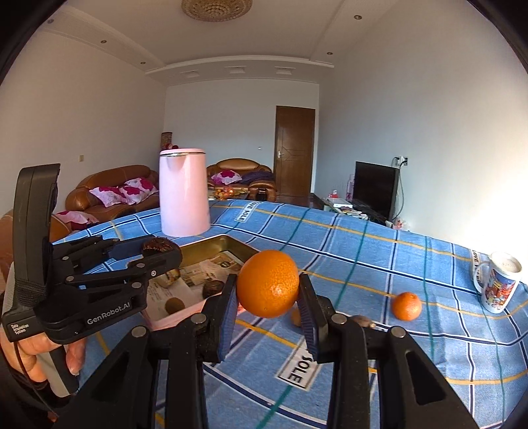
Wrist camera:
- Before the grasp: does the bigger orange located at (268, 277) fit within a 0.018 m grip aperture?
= no
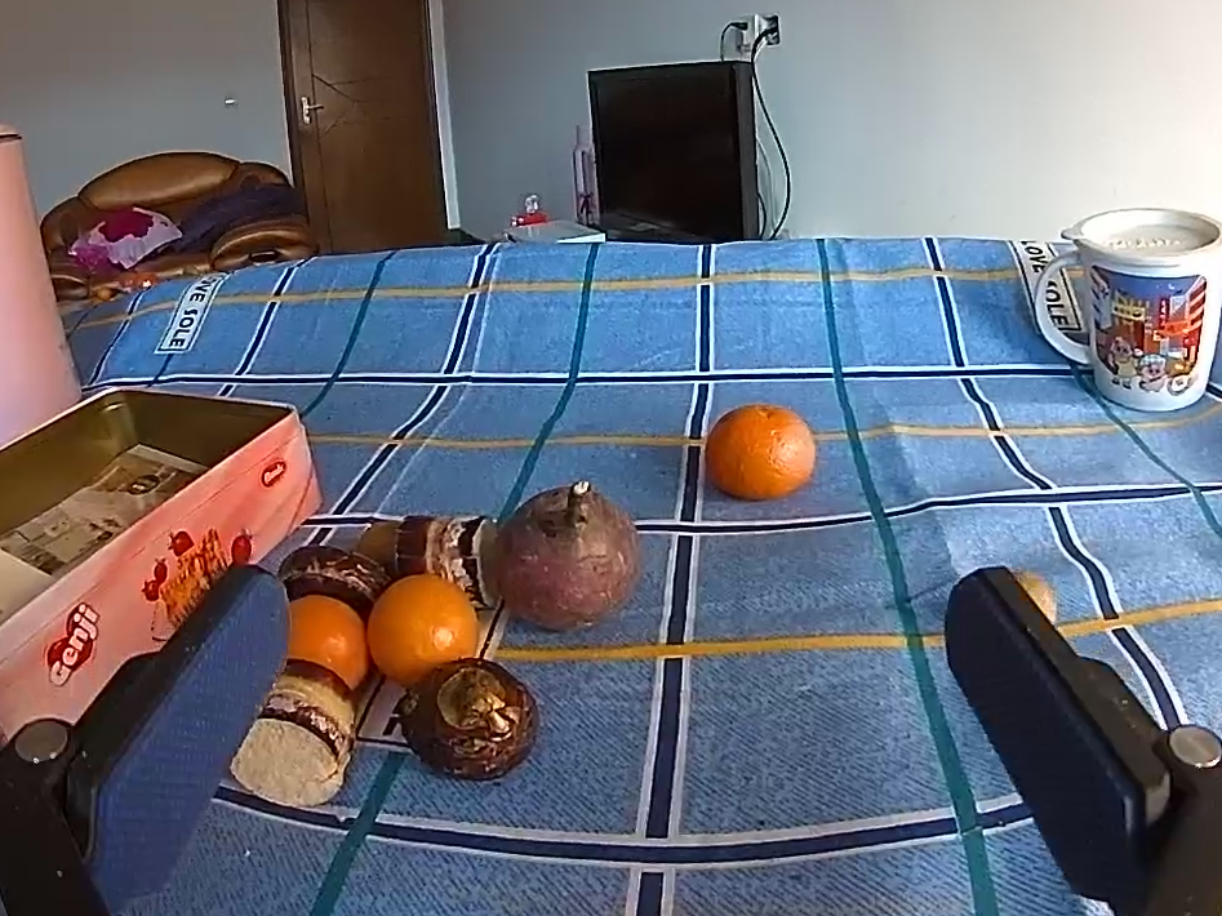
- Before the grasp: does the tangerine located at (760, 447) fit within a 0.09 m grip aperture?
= yes
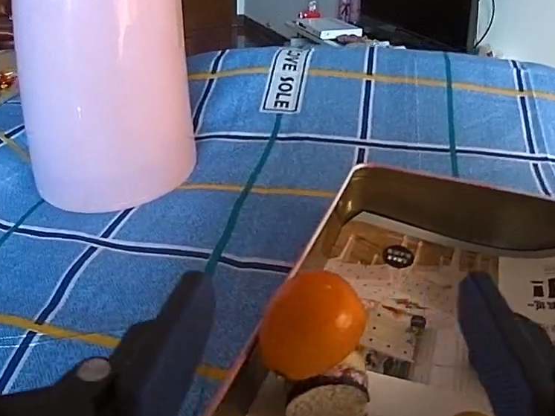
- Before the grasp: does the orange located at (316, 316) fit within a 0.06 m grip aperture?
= yes
